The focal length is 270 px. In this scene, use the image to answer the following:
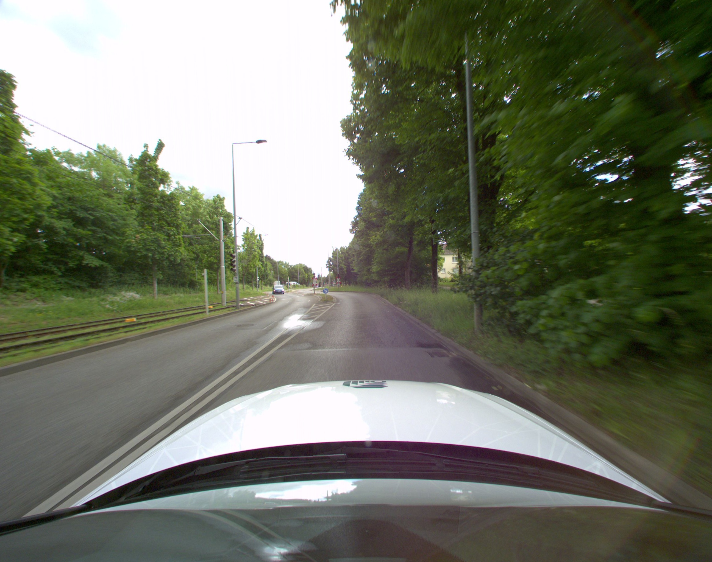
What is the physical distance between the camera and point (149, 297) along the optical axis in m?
21.4

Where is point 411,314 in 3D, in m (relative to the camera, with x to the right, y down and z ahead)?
(1.92, 1.32, 10.14)

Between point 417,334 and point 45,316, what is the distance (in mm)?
18014

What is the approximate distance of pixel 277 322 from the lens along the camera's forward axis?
1044cm

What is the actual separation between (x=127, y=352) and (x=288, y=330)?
380cm

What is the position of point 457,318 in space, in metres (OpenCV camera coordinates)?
(2.75, 1.09, 7.58)

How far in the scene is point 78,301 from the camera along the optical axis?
1577cm

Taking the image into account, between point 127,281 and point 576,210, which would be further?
point 127,281

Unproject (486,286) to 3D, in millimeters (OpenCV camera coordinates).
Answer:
(2511, 137, 5312)

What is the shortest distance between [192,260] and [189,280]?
2.92m

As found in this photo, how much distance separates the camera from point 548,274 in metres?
5.17

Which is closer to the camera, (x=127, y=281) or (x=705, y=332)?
(x=705, y=332)

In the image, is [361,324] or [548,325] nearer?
[548,325]

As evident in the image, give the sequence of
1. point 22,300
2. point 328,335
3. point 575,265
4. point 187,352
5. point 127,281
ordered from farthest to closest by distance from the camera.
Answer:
point 127,281 > point 22,300 > point 328,335 > point 187,352 > point 575,265

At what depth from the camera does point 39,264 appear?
706 inches

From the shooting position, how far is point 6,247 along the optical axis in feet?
37.7

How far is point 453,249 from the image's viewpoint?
9.15 metres

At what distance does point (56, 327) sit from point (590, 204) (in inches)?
753

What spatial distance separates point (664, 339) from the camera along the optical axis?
334 centimetres

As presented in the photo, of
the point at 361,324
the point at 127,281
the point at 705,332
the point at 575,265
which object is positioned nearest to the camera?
the point at 705,332

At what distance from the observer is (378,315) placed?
11041 millimetres

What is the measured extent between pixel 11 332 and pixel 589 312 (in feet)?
62.4

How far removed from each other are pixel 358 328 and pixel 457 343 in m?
3.47
